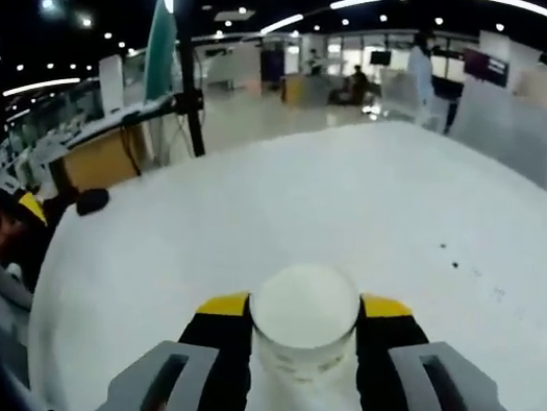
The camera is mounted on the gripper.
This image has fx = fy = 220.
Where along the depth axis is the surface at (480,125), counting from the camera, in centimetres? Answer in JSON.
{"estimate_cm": 47.3}
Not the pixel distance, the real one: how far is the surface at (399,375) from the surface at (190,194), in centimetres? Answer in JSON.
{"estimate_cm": 38.6}
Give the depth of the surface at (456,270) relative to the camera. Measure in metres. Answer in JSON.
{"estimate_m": 0.188}
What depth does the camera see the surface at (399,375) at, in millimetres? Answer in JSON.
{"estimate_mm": 44}
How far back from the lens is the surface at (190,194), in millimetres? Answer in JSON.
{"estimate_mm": 375}
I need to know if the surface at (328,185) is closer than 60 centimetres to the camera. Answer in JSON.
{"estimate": true}
